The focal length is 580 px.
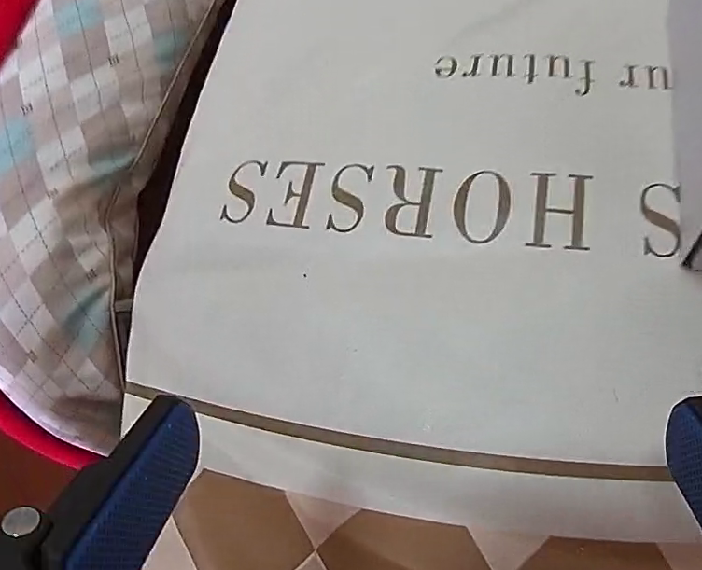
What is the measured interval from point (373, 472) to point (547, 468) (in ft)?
0.183

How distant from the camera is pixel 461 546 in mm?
166

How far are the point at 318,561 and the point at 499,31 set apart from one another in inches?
8.65

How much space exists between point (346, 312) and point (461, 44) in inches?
4.91

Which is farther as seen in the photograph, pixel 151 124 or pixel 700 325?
pixel 151 124

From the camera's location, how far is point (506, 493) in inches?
6.60

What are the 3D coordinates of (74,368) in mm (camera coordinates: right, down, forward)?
(-153, 47, 287)

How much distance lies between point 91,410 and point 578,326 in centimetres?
27.3

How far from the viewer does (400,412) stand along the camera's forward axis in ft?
0.610

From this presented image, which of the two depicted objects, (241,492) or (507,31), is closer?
(241,492)

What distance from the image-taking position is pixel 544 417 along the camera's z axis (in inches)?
6.75

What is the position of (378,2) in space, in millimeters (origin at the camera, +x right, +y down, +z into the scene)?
(10, -133, 248)

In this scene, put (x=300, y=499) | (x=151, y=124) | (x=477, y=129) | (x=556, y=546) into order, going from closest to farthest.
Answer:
(x=556, y=546)
(x=300, y=499)
(x=477, y=129)
(x=151, y=124)

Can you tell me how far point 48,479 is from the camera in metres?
0.758

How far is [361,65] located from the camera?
23.7cm

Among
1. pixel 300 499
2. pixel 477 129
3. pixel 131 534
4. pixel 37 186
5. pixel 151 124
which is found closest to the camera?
pixel 131 534

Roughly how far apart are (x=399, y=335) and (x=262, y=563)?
3.72 inches

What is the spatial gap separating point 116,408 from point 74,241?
3.94 inches

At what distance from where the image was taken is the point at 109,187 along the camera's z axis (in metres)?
0.306

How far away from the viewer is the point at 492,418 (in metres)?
0.177

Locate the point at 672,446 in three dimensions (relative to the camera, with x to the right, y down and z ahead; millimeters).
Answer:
(67, 36, 105)

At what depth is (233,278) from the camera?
8.68 inches

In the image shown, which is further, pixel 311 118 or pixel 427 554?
pixel 311 118
